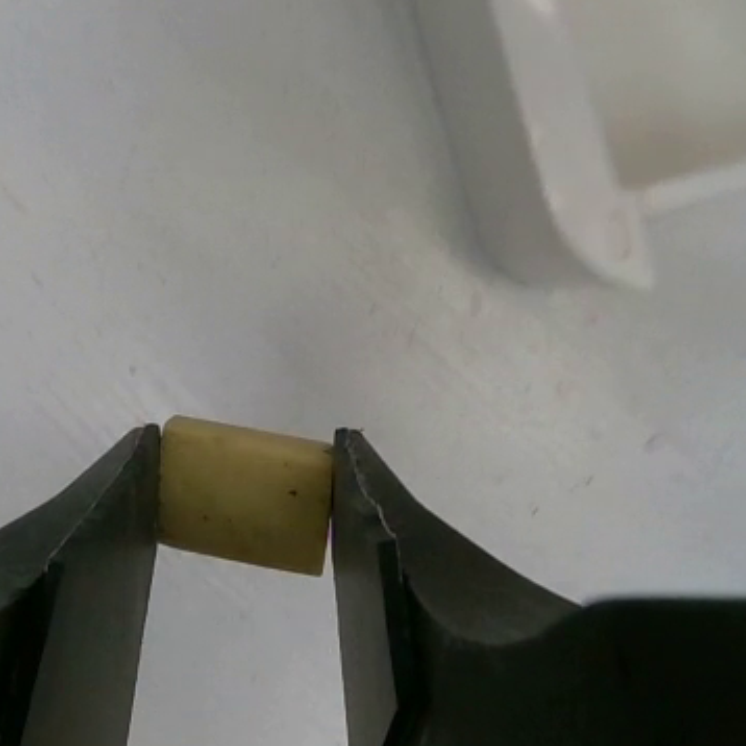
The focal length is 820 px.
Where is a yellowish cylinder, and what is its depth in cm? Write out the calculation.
Pixel: (246, 494)
Opposite edges: (232, 558), (255, 429)
Size in pixels = √((255 - 232)² + (558 - 429)²) = 131 px
Physical size ≈ 2.3 cm
Distance from the camera = focal length · physical size / size in pixels = 820 · 2.3 / 131 = 14.4 cm
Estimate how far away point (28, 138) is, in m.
0.235
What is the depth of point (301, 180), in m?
0.232
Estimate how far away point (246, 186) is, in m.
0.233
